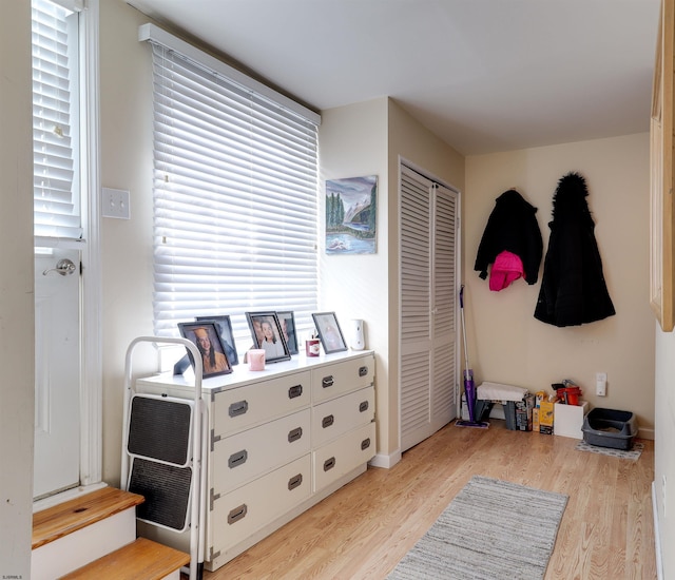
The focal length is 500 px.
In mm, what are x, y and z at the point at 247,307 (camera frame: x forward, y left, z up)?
(2898, 524, -101)

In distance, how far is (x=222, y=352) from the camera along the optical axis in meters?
2.40

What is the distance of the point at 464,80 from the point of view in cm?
300

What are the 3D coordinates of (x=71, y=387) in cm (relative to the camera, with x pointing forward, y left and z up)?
(204, 109, -40)

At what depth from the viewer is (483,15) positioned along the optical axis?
229 cm

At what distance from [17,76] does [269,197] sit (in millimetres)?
2551

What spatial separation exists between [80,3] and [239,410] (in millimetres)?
1815

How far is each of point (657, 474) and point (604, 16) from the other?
2.16m

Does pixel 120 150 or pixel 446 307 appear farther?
pixel 446 307

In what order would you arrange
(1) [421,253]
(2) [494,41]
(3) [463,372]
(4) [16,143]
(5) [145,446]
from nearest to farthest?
(4) [16,143]
(5) [145,446]
(2) [494,41]
(1) [421,253]
(3) [463,372]

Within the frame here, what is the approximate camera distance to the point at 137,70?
2.27 metres

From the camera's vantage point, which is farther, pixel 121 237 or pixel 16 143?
pixel 121 237

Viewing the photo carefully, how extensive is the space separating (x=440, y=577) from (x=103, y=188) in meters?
2.14

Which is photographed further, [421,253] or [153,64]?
[421,253]

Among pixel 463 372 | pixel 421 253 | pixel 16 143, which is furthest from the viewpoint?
pixel 463 372

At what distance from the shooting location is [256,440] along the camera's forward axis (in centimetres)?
229

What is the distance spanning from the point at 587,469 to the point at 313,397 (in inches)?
76.8

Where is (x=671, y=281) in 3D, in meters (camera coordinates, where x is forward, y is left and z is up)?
(0.90, -0.61, 0.02)

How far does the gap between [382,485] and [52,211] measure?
90.2 inches

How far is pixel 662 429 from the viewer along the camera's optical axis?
82.2 inches

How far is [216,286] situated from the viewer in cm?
270

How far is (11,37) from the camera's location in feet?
1.72

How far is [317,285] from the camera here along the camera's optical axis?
138 inches
